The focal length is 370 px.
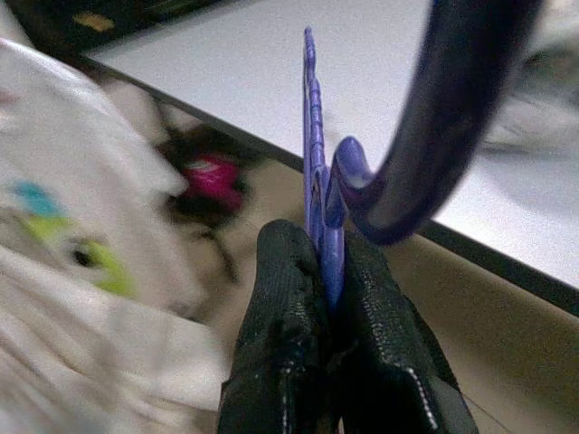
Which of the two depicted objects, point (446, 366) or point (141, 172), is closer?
point (446, 366)

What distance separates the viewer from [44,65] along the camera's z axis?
0.498 m

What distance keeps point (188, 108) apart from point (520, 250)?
418mm

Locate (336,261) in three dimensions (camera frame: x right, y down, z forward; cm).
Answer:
(1.0, 1.0, 7.2)

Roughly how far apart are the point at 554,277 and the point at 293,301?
191 millimetres

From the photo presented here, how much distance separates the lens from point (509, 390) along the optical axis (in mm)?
798

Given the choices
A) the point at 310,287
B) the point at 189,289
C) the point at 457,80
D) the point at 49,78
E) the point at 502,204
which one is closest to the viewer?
the point at 457,80

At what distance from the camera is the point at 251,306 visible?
0.065m

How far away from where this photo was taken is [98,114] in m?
0.525

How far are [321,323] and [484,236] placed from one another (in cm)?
19.1

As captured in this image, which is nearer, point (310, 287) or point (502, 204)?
point (310, 287)

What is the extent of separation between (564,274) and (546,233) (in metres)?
0.028

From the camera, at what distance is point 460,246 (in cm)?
23.0

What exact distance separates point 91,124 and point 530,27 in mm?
605

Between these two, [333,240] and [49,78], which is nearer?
[333,240]

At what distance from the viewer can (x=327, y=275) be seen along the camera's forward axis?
72mm

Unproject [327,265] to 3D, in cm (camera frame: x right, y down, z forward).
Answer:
(0.8, 1.0, 7.3)

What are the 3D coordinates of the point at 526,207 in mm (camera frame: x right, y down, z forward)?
(148, -4, 224)

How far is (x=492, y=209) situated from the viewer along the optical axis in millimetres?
229

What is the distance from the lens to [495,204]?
230 mm

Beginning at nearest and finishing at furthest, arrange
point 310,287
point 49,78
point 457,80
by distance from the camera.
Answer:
point 457,80, point 310,287, point 49,78

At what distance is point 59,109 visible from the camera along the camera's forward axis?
1.761 ft
